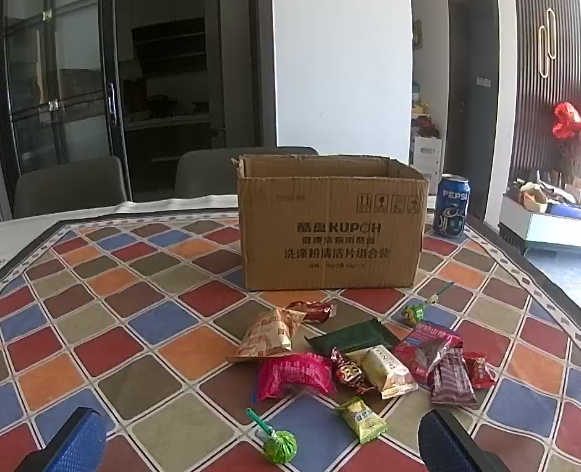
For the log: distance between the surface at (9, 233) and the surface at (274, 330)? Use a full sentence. Taking depth into account, the surface at (9, 233) and the surface at (274, 330) are 81.1 centimeters apart.
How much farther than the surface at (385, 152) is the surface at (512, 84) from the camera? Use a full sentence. Relative to the surface at (385, 152), the surface at (512, 84) is further back by 59.8 centimeters.
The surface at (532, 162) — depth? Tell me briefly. The depth at the surface at (532, 162) is 239.0 centimeters.
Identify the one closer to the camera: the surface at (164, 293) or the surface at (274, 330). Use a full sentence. Weighing the surface at (164, 293) against the surface at (274, 330) for camera distance, the nearer is the surface at (274, 330).
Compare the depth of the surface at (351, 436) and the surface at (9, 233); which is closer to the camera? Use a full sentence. Out of the surface at (351, 436) and the surface at (9, 233), closest to the camera is the surface at (351, 436).
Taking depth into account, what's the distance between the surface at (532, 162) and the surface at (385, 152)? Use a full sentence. In the real scene, the surface at (532, 162) and the surface at (385, 152) are separated by 156.8 centimeters, point to point.
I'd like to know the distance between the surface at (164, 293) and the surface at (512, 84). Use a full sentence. From the surface at (164, 293) to the surface at (512, 84) it is 278.4 centimeters.
